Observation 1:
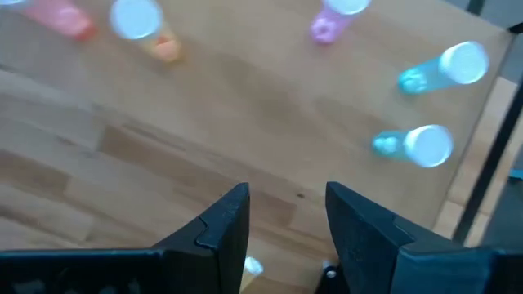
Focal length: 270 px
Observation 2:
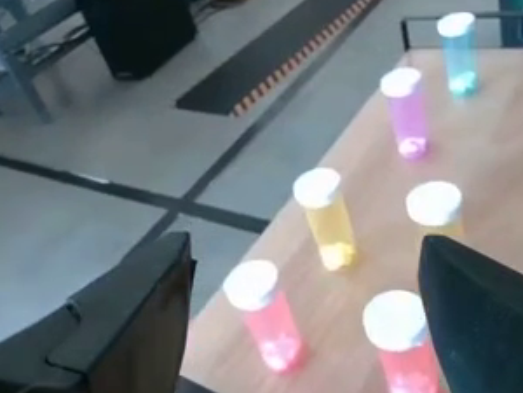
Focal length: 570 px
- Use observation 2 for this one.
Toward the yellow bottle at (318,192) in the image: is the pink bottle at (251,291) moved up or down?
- up
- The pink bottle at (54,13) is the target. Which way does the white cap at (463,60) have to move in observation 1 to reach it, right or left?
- left
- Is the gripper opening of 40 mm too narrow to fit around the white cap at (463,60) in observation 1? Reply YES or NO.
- NO
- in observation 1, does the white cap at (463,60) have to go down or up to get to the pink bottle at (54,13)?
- up
